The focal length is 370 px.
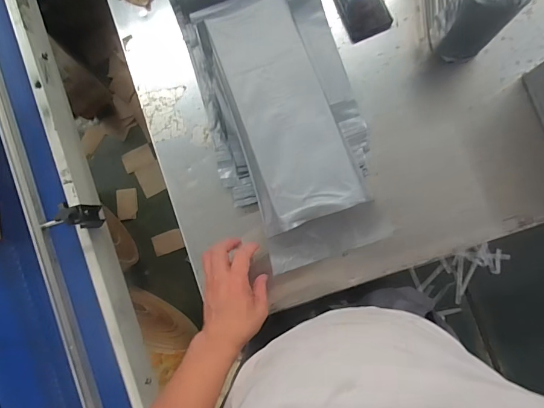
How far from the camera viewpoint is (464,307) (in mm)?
1423

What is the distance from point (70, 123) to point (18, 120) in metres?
0.123

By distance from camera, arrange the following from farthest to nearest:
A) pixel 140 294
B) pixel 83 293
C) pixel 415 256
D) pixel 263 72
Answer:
pixel 140 294, pixel 83 293, pixel 415 256, pixel 263 72

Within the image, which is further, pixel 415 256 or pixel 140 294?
pixel 140 294

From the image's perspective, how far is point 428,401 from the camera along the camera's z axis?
253mm

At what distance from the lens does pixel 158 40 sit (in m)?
0.683

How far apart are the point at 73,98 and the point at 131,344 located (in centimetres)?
87.6

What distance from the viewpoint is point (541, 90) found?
2.062 ft

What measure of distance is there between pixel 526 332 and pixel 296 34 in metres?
1.452

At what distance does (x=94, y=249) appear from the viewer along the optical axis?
0.810 metres

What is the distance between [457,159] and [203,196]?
0.442m

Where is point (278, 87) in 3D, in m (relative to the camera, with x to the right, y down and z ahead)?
(0.008, -0.176, 0.555)

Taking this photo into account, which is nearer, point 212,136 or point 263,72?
point 263,72

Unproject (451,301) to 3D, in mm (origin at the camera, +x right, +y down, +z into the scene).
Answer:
(676, 369, 1420)

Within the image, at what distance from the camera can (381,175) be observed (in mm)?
643

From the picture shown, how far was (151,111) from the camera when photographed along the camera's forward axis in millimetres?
665

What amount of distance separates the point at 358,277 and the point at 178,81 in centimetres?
47.6

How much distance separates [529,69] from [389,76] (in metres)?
0.231

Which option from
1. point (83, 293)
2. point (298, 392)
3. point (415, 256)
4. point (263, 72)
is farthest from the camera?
point (83, 293)

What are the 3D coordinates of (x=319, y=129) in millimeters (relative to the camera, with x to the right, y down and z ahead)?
(67, -109, 541)

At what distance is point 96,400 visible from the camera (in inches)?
28.66

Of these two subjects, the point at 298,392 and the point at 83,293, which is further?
the point at 83,293

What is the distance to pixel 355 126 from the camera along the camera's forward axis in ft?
2.068
